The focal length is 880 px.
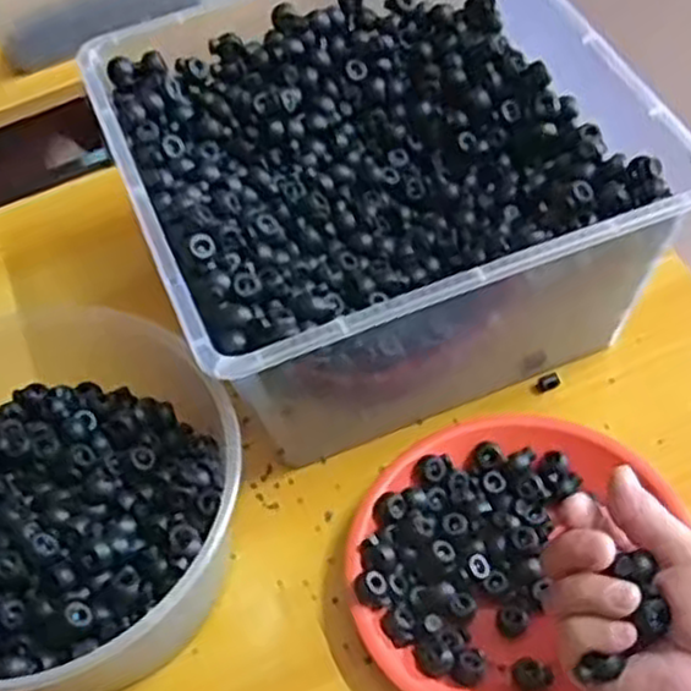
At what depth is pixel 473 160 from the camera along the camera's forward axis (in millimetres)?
612

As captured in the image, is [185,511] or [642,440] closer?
[185,511]

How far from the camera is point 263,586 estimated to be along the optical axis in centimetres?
51.6

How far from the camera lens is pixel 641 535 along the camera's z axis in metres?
0.405

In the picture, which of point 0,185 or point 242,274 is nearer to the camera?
point 242,274

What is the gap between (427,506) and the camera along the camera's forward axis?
1.682 ft

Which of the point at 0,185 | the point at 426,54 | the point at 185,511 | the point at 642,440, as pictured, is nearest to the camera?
the point at 185,511

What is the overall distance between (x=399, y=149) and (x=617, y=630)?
369 mm

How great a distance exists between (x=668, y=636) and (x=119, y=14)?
71.6 cm

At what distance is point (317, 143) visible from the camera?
2.006 ft

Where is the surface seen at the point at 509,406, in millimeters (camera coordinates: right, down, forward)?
(109, 42, 576)

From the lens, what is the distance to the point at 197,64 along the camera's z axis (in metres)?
0.624

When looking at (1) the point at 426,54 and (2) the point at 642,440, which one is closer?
(2) the point at 642,440

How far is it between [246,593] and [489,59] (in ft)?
1.288

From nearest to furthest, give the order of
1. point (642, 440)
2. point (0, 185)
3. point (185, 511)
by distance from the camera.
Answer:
point (185, 511) → point (642, 440) → point (0, 185)

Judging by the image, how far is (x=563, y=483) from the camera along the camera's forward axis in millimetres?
516

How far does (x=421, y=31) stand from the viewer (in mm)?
654

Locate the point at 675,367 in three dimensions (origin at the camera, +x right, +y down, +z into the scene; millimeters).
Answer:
(220, 17, 581)

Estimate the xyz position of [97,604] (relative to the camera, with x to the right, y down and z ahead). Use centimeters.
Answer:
(-12.9, 13.6, 44.5)

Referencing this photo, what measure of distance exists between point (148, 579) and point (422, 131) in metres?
0.355

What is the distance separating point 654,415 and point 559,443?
3.21 inches

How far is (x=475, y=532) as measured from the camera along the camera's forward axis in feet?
1.640

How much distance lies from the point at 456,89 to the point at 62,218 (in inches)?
12.21
